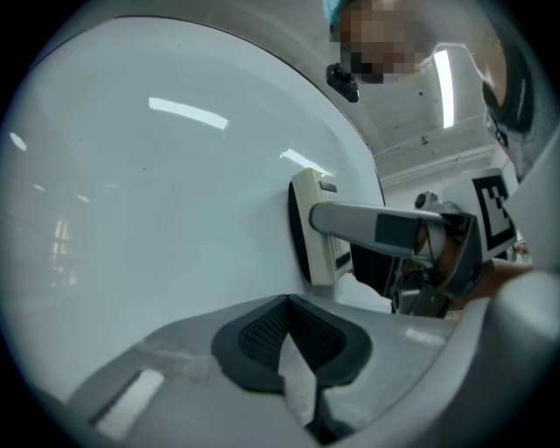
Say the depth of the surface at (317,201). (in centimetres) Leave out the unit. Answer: 12.1
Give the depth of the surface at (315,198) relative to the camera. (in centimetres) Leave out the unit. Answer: 12.1
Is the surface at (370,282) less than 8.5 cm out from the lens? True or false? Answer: false
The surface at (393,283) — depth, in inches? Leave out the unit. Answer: 4.7
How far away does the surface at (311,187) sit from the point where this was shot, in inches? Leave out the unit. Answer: 4.9
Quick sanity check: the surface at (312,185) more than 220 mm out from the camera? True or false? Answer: false
